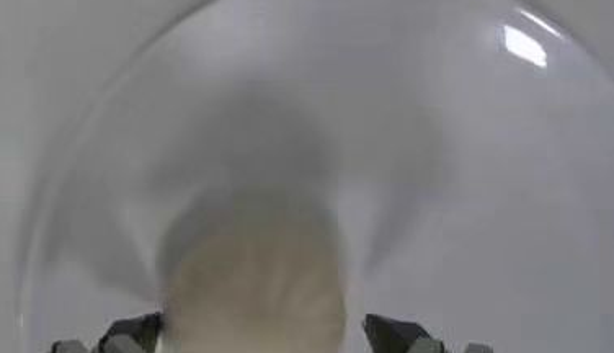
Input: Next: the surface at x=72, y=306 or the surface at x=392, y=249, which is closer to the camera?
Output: The surface at x=72, y=306
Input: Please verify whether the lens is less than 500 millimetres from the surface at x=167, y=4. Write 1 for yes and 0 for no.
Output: 1
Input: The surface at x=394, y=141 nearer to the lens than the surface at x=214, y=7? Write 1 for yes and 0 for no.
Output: 0
